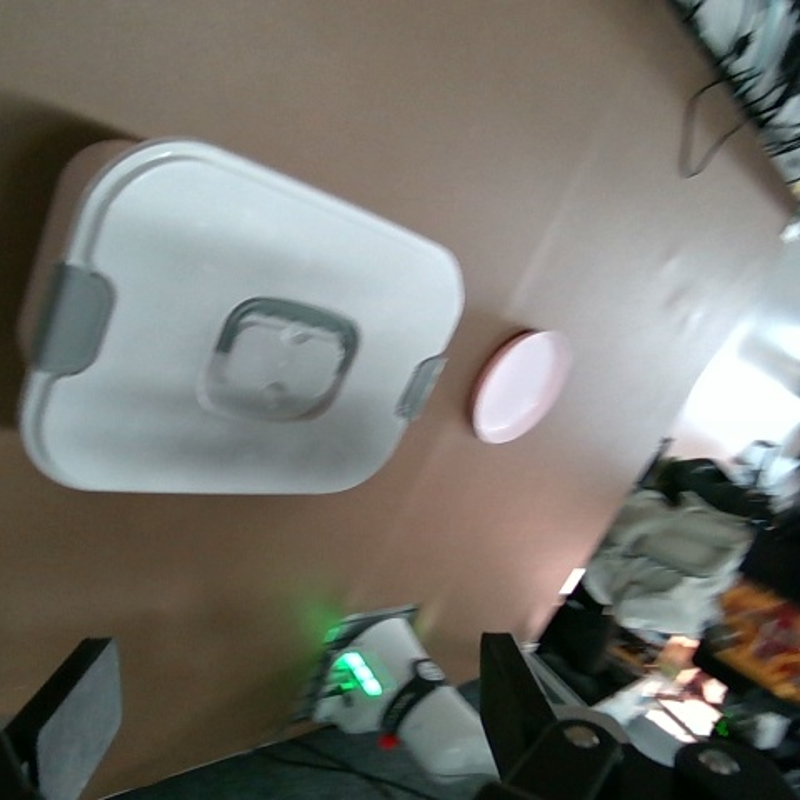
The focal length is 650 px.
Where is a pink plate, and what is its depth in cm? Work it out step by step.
Location: (522, 379)
Edge pixels: (490, 442), (546, 332)
Apparent span = √((546 − 490)² + (442 − 332)²) = 123 px
Physical span ≈ 18.0 cm
Distance from the camera = focal length × physical span ÷ apparent span = 650 × 18.0 ÷ 123 = 95.1 cm
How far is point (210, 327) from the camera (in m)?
0.42
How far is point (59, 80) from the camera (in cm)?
44.0
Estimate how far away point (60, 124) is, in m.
0.45
